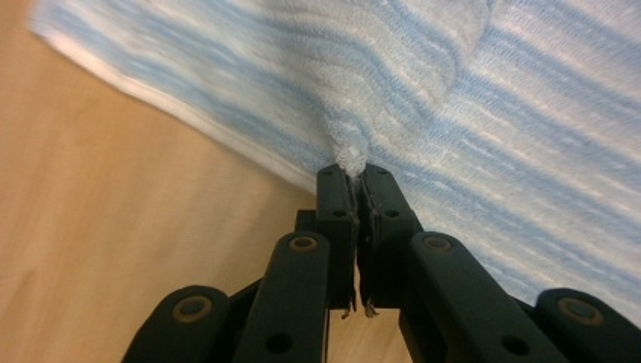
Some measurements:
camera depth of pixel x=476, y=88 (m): 0.12
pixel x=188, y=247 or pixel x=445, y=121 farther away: pixel x=188, y=247
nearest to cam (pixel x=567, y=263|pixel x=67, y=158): pixel x=567, y=263
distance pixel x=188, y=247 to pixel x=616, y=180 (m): 0.18
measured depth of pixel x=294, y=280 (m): 0.06
